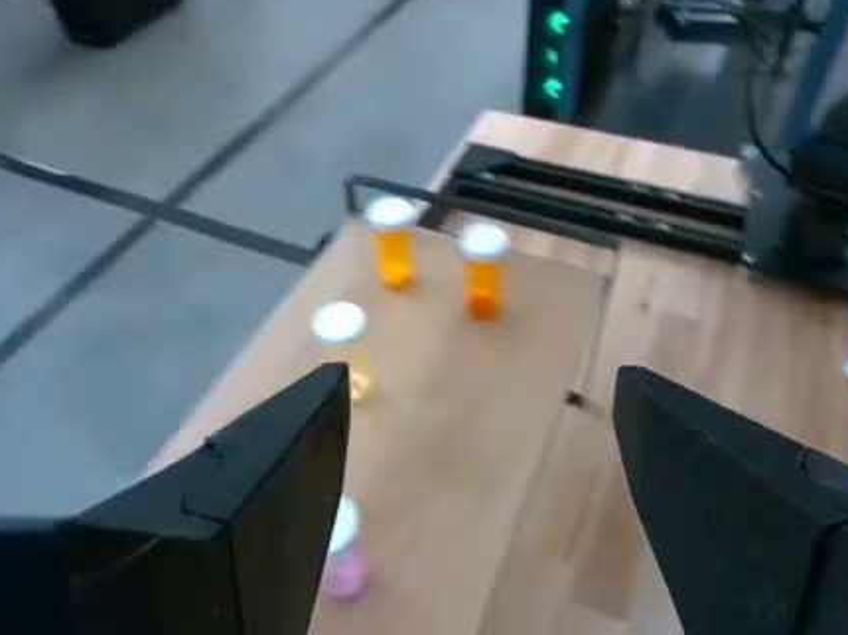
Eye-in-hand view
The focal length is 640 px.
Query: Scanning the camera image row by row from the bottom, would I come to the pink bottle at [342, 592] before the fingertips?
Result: yes
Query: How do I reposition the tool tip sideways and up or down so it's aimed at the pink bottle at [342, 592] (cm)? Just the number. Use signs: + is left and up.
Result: 5.4, -18.0
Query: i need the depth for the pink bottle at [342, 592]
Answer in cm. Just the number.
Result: 29.5
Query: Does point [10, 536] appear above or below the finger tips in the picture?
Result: below
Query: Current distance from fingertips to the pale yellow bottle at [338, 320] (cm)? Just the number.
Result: 23.9
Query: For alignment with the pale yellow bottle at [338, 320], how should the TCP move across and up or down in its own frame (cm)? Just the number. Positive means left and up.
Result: 6.3, -7.8
